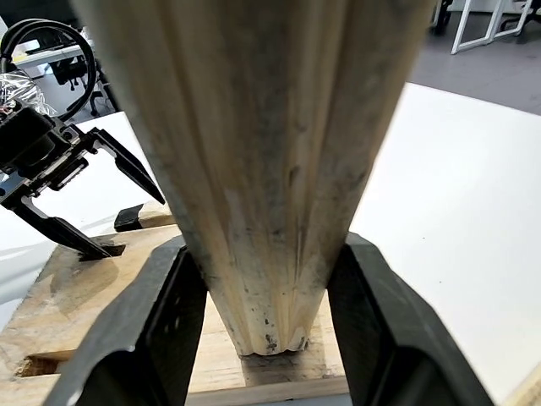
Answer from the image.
Quick one: depth of the point at (73, 149)? Tell me briefly. -> The depth of the point at (73, 149) is 0.204 m.
Quick one: depth of the point at (117, 210)? Tell me briefly. -> The depth of the point at (117, 210) is 0.293 m.
Quick one: depth of the point at (286, 304)? Tell me briefly. -> The depth of the point at (286, 304) is 0.083 m.
